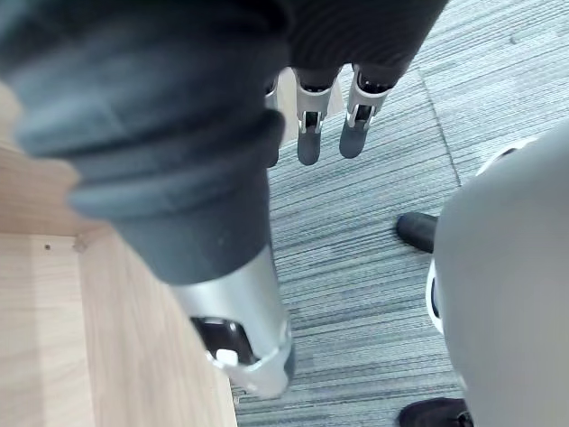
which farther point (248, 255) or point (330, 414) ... Point (330, 414)
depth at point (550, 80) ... 51.9 centimetres
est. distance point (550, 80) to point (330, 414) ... 77.0 centimetres
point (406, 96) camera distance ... 59.4 centimetres
